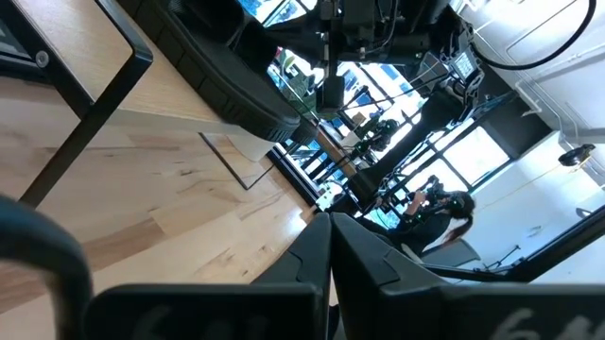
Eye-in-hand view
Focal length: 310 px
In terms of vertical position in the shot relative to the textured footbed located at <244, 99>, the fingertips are further down.
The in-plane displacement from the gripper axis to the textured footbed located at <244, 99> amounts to 0.057 metres to the left and 0.028 metres up.
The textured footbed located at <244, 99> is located 0.158 metres from the end effector's fingertips.
